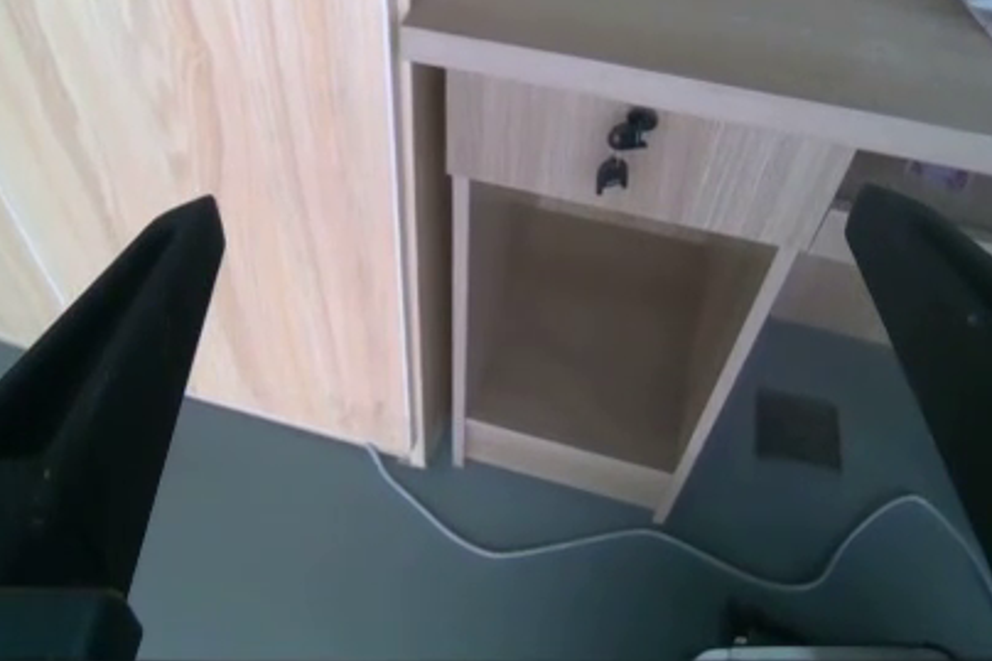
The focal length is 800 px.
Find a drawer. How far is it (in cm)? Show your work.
Location: (737, 180)
Opposite edges: (448, 121), (831, 199)
Apparent span = √((831 - 448)² + (199 - 121)²) = 391 px
Physical span ≈ 28.3 cm
Depth = focal length × physical span / apparent span = 800 × 28.3 / 391 = 57.9 cm
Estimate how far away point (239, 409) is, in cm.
104.8
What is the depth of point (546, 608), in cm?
96.2
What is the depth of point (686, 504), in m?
1.031
